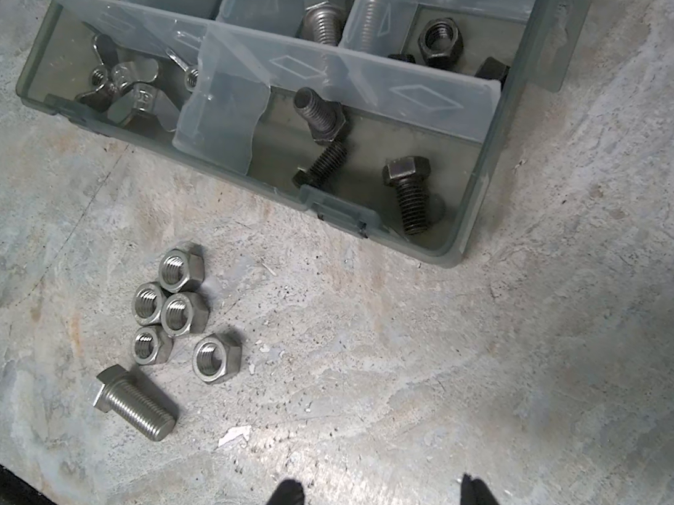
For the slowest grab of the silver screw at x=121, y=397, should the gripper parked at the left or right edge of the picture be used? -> Right
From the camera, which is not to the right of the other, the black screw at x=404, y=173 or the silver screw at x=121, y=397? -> The silver screw
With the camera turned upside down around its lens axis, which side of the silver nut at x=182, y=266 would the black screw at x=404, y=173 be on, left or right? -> Left
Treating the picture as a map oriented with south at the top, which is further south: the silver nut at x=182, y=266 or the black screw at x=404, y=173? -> The black screw
